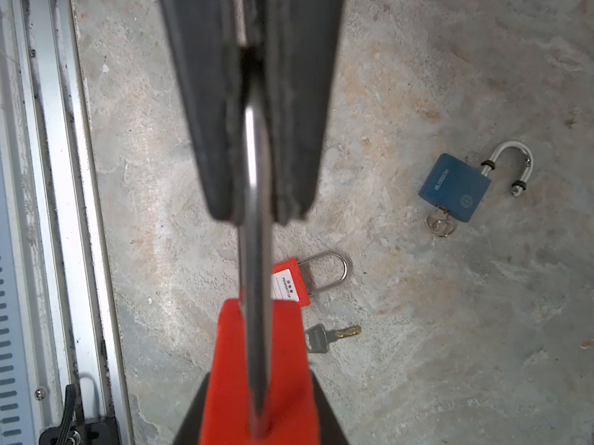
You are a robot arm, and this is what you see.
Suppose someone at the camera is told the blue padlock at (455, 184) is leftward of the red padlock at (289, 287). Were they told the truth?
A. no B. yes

A

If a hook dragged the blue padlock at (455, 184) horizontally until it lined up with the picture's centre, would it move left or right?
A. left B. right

A

